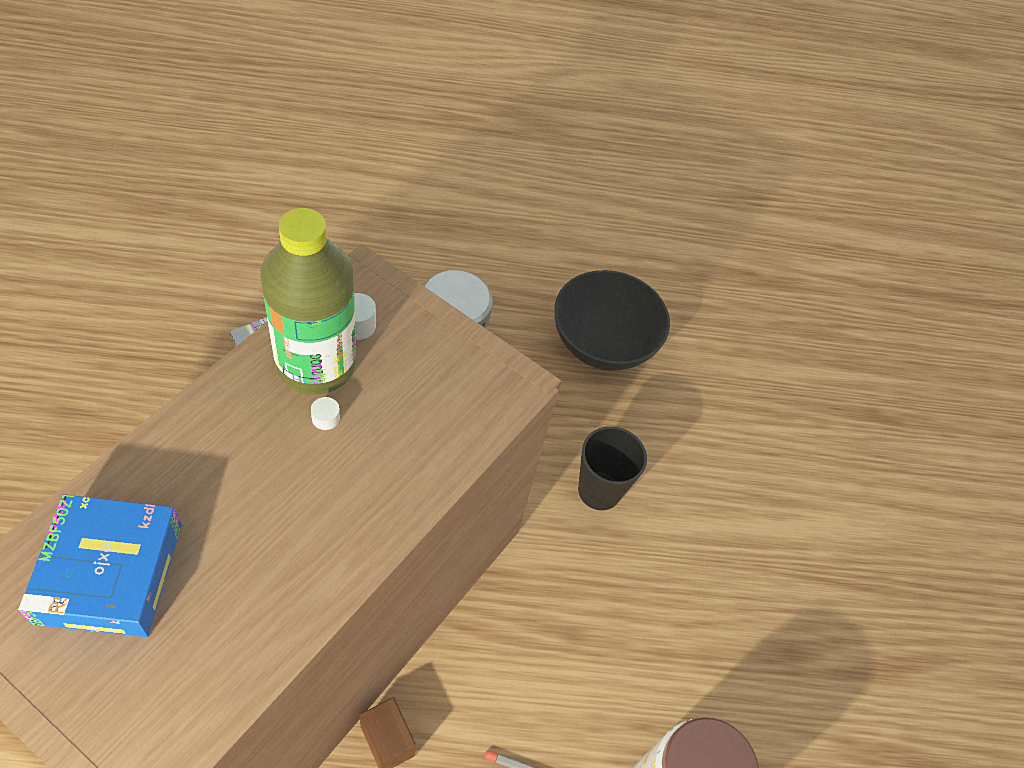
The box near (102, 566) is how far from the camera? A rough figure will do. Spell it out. sixty centimetres
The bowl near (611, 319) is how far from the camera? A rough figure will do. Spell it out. one hundred fourteen centimetres
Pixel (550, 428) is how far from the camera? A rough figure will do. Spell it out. one hundred five centimetres
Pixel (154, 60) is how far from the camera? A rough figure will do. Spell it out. one hundred thirty-one centimetres
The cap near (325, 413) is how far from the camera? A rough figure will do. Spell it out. seventy centimetres
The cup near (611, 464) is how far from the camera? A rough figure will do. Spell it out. one hundred one centimetres
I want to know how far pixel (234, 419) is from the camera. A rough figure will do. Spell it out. seventy-one centimetres
